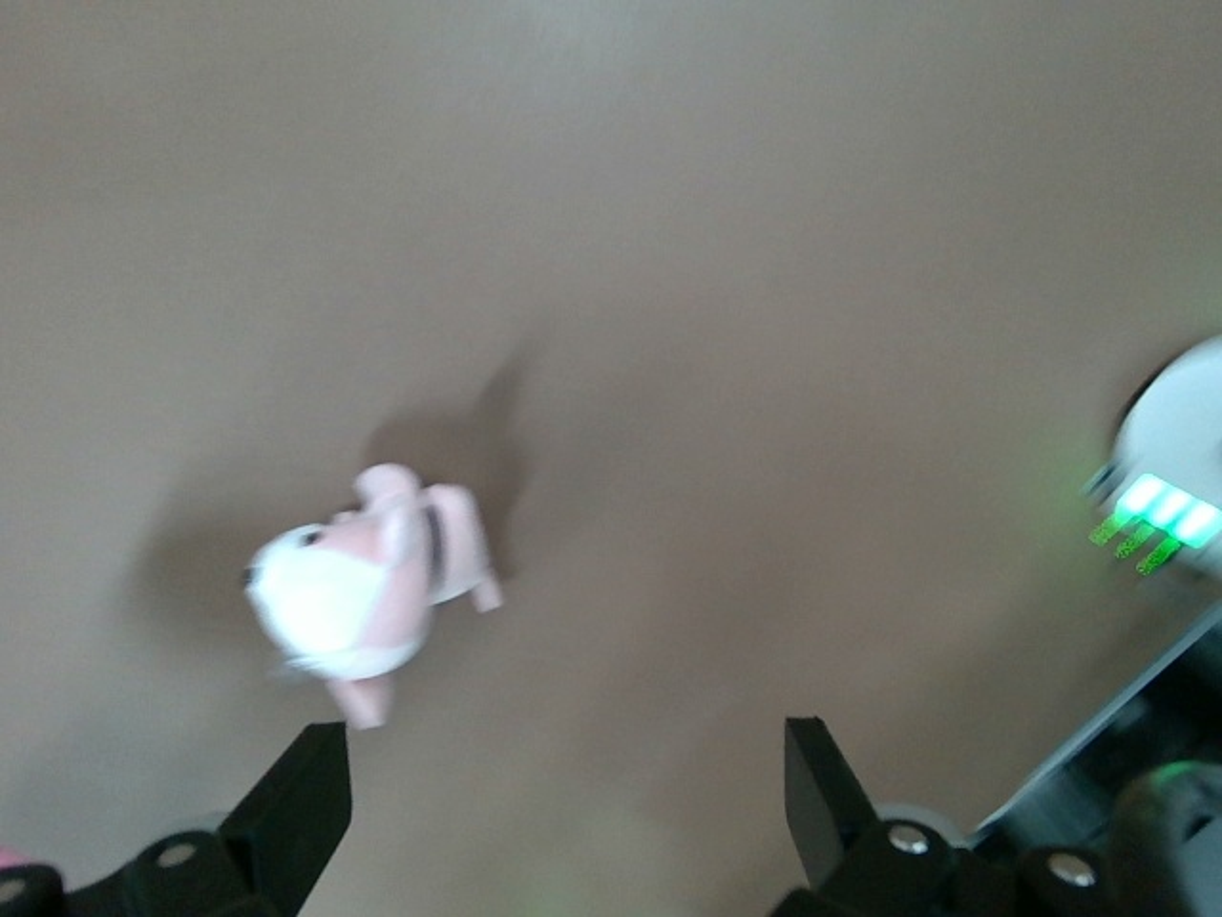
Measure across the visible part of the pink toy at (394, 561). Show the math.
True span ≈ 18.1 cm
Opposite edges: (293, 665), (466, 489)
Apparent span = sqrt((466 - 293)^2 + (665 - 489)^2) = 247 px
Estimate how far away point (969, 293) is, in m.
0.571
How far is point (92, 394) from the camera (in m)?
0.549
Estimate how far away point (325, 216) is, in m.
0.518
